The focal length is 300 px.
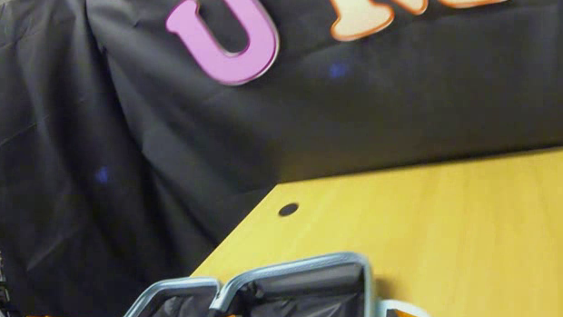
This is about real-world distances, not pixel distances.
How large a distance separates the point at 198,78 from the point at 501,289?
831 millimetres

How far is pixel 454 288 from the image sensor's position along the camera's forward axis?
0.29m

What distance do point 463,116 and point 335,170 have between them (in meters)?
0.34

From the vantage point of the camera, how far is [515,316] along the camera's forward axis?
19.6 cm

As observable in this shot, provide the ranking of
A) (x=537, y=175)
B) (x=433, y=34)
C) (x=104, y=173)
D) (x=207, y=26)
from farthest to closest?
(x=104, y=173)
(x=207, y=26)
(x=433, y=34)
(x=537, y=175)

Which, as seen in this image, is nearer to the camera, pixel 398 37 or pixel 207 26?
pixel 398 37

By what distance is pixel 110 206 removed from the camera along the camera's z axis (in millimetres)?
801

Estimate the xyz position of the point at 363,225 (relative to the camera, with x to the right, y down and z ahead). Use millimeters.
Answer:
(154, 141, 518)

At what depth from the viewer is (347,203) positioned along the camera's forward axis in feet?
2.02

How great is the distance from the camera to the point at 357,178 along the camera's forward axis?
698mm

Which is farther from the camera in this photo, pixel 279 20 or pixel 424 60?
pixel 279 20

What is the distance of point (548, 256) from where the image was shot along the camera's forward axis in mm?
233

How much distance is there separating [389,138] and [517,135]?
27.9 cm

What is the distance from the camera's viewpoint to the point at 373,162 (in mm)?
651

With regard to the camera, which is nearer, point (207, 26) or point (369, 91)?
point (369, 91)

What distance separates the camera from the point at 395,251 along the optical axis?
1.348 ft

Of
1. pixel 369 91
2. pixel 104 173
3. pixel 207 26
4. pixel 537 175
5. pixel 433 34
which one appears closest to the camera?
pixel 537 175

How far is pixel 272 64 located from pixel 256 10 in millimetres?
151

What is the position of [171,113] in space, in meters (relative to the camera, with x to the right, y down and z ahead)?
(-0.343, -0.168, 0.857)

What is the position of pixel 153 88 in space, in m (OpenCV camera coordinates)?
(-0.400, -0.258, 0.834)

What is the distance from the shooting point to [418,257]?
37.3cm

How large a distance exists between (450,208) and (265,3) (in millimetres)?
604

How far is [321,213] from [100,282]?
0.69 m
